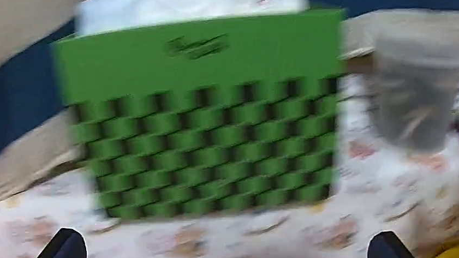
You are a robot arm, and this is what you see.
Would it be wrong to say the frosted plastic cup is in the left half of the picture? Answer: yes
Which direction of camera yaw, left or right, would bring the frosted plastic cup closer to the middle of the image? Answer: right
